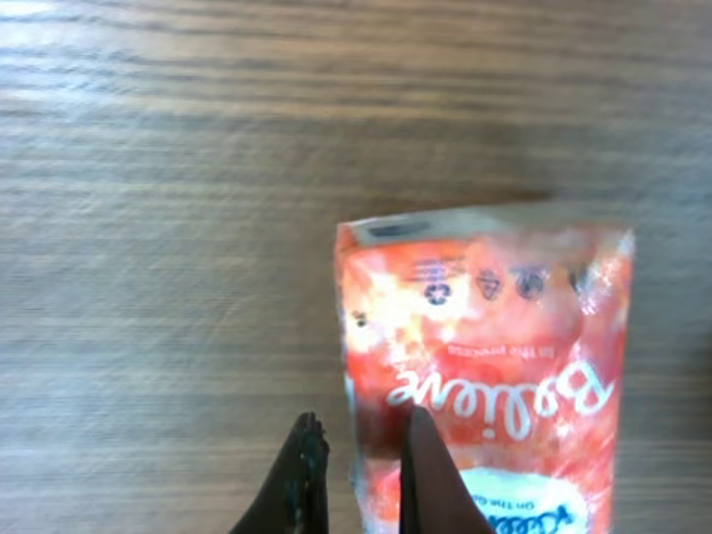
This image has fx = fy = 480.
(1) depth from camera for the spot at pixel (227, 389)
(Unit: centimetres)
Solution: 11.8 centimetres
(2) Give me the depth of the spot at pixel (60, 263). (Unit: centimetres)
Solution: 10.8 centimetres
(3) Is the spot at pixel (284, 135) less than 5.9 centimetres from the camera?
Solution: no
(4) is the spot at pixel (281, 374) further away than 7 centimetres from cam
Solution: yes
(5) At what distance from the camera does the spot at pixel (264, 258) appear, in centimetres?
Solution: 10.9 centimetres
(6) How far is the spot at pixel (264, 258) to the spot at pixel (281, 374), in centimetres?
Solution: 2.9 centimetres
